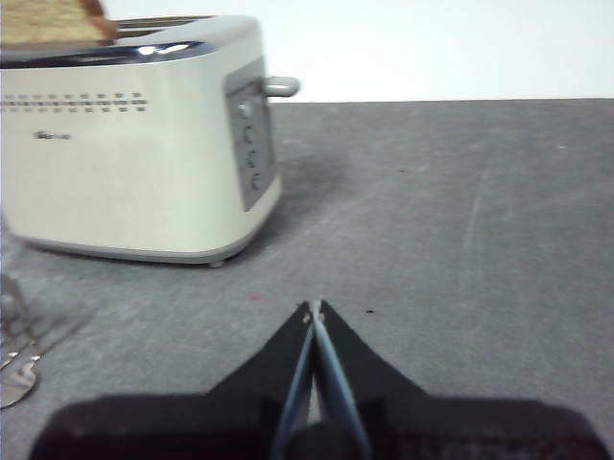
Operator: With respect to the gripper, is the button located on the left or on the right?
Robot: left
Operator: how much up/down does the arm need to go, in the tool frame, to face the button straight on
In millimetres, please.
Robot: 53 millimeters up
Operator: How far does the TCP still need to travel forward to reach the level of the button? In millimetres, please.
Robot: 266 millimeters
